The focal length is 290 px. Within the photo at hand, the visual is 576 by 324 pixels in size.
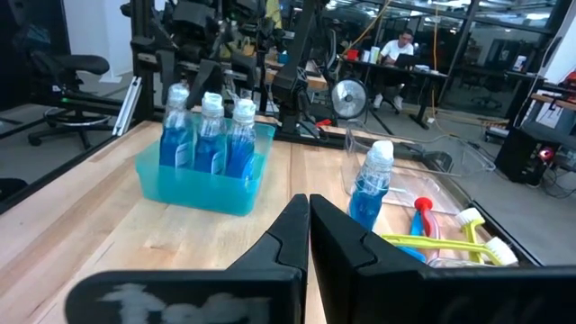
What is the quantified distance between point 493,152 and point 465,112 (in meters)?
1.005

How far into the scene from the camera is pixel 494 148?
3910 millimetres

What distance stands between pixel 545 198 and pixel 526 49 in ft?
7.659

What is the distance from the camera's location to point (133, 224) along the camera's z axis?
15.47 inches

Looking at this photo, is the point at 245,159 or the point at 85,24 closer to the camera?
the point at 245,159

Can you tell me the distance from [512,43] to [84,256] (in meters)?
5.215

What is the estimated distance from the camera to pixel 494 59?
4.074 meters

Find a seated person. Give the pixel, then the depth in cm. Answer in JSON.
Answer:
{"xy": [397, 49], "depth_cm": 383.5}

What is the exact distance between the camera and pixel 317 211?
9.1 cm

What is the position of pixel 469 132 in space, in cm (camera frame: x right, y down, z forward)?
(278.8, -44.5, 445.6)

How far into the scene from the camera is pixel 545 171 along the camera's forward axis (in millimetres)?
3148

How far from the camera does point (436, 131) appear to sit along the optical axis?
4212 millimetres

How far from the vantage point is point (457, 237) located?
47.6 centimetres

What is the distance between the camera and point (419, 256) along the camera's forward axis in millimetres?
384

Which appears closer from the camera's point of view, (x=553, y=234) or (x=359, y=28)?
(x=553, y=234)

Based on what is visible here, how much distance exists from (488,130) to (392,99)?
1539 mm

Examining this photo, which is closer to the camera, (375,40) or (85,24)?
(85,24)

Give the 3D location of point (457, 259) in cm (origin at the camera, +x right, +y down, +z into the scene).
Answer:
(24.7, 14.2, 42.1)
